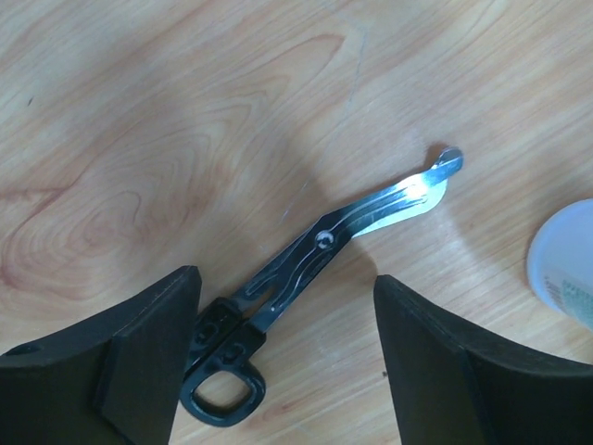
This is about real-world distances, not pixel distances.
How much is the distance from pixel (247, 304) to pixel (350, 167)? Roughly is fine. Tell me briefly. Estimated: 6 cm.
What's the distance from my viewpoint to pixel (478, 47)? Roughly is fine. Tell me briefly. Roughly 13 cm.
Find the depth of pixel (125, 331). Roughly is fine. Tell me briefly. About 8 cm from the camera.
If I'm looking through this camera, how far away is pixel (247, 304)? Roughly is fine. Tell me briefly. 15 cm, roughly.
Out of pixel (56, 338) and pixel (253, 140), which is closer in? Tell me briefly. Pixel (56, 338) is nearer the lens.
Give the depth of pixel (158, 116) relative to the camera. Roughly is fine. Tell me briefly. Pixel (158, 116) sits about 13 cm away.
